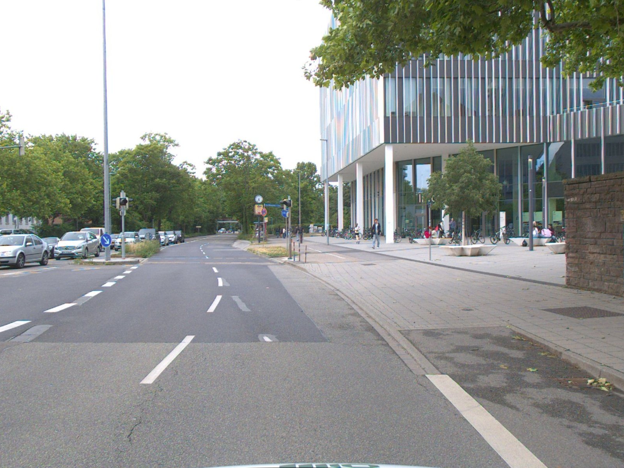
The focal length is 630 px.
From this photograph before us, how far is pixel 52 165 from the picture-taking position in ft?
207

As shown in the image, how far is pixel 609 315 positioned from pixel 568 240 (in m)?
4.51

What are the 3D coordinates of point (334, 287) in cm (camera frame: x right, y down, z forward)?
(60, 139, 1719)

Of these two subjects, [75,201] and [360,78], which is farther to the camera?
[75,201]

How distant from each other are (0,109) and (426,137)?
40046 mm

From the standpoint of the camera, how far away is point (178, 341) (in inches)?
346

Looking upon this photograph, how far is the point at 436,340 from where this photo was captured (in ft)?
28.5

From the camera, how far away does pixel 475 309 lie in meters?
11.4

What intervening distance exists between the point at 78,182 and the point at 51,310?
64985 millimetres

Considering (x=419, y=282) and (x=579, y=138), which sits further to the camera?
(x=579, y=138)

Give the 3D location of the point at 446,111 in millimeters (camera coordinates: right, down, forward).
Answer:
(11582, -10070, 54445)

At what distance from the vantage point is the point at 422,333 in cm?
920

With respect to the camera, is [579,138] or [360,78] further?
[579,138]

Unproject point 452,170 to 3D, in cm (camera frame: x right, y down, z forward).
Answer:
(844, -364, 3816)

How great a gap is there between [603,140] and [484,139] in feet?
30.1

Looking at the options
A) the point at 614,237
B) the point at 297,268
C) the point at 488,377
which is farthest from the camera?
the point at 297,268

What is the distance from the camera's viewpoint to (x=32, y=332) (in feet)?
30.2

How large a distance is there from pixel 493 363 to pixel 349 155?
62993 millimetres

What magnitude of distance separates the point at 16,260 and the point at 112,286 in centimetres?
1157

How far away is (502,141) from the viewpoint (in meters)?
54.6

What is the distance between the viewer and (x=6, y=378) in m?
6.31

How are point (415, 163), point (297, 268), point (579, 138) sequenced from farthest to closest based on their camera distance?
point (415, 163) → point (579, 138) → point (297, 268)

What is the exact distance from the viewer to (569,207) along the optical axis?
1429 cm
